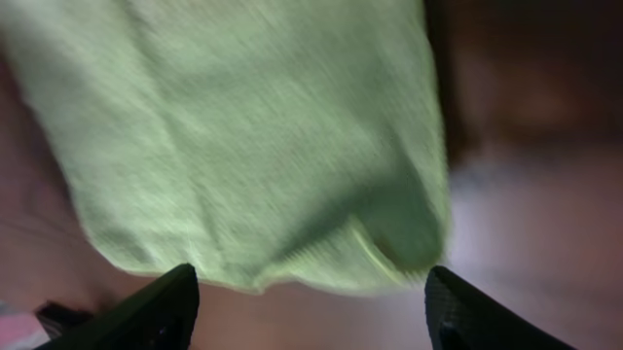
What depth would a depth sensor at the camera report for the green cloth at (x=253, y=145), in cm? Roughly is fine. Around 16 centimeters
